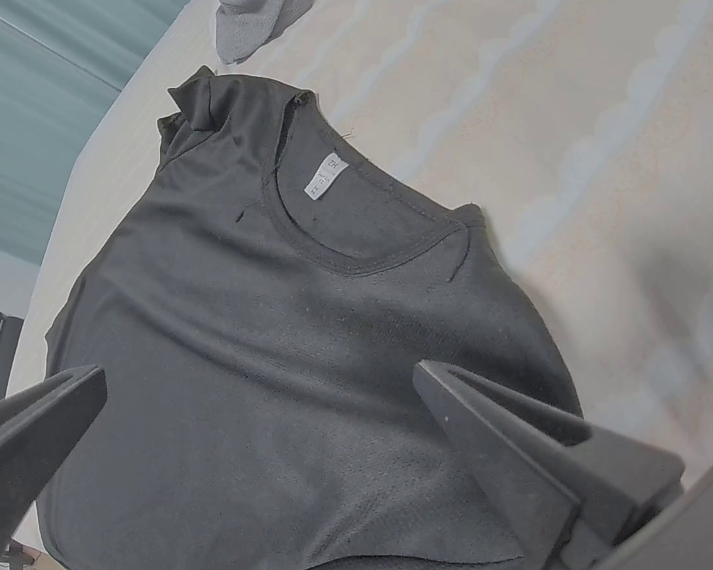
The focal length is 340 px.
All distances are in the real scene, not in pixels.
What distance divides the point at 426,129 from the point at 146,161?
460mm

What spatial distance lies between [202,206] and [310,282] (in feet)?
0.504

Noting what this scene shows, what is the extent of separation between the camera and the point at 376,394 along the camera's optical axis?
152 millimetres

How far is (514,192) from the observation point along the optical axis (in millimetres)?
149

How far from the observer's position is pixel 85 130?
4.098ft

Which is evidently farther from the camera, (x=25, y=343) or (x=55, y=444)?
(x=25, y=343)

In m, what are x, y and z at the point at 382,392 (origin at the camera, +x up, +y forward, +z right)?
(-0.046, 0.151, 0.012)

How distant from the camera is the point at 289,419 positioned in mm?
171

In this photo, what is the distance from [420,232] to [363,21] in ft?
0.669

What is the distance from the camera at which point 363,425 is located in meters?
0.151

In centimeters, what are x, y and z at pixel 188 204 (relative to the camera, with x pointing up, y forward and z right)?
(7.3, 29.0, -15.9)

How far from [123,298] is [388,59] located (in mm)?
352

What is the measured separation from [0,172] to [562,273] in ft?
7.942

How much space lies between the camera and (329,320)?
0.177 meters

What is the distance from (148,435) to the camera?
0.227 meters

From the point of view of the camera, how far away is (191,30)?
1.939 ft

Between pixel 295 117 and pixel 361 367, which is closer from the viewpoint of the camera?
pixel 361 367

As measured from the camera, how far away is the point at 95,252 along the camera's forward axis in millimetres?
449

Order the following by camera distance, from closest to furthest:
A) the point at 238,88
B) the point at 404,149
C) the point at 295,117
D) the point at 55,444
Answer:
1. the point at 55,444
2. the point at 404,149
3. the point at 295,117
4. the point at 238,88

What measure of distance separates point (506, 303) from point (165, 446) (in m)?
0.233

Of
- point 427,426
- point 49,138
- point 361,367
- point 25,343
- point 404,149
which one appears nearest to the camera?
point 427,426

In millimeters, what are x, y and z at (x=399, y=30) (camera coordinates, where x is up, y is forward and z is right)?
(180, 210, 43)

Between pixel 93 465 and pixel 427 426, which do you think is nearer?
pixel 427 426
